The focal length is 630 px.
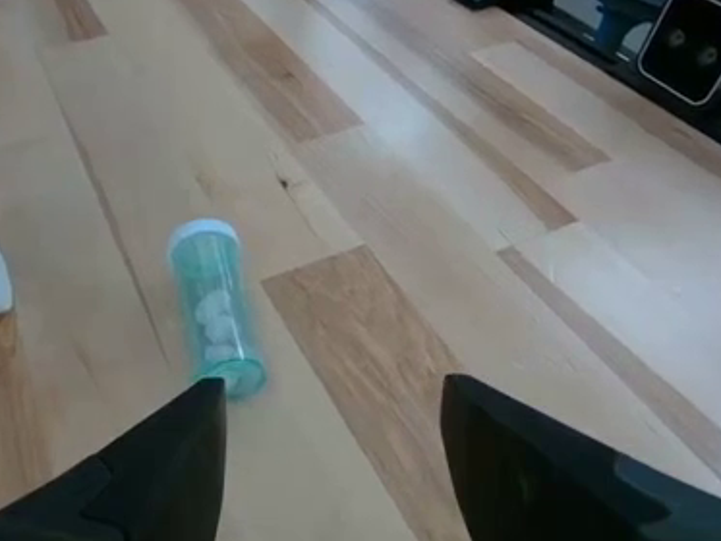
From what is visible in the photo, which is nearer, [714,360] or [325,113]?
[714,360]

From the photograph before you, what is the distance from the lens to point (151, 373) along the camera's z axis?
20.2 cm

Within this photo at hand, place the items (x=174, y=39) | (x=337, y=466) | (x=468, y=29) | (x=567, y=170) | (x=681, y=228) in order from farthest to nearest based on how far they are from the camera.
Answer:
(x=468, y=29) → (x=174, y=39) → (x=567, y=170) → (x=681, y=228) → (x=337, y=466)

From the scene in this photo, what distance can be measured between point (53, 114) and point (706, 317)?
0.303m

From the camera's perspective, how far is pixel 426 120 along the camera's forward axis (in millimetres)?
320

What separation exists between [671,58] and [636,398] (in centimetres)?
19.4

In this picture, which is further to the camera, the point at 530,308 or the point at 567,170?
the point at 567,170

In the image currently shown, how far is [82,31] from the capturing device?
36.7 centimetres

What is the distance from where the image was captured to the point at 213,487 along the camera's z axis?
9.1 cm

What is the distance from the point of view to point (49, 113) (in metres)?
0.305

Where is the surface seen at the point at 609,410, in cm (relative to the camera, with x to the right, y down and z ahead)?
(7.9, 4.5, 20.8)

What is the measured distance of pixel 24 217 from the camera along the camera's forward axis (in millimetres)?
251

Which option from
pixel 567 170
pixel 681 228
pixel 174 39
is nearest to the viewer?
pixel 681 228

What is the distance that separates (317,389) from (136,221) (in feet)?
0.366

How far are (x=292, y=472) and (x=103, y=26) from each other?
31.5cm

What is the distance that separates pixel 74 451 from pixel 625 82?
0.325 m

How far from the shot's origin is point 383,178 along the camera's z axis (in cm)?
28.5

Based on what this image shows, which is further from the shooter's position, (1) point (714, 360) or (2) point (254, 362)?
(1) point (714, 360)

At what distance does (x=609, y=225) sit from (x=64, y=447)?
0.739 ft

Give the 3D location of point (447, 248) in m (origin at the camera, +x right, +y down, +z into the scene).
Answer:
(0.034, -0.009, 0.256)

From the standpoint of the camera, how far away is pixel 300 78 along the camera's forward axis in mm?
342

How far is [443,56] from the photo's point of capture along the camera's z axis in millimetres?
366

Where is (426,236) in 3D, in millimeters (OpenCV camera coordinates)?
(26, -13, 260)
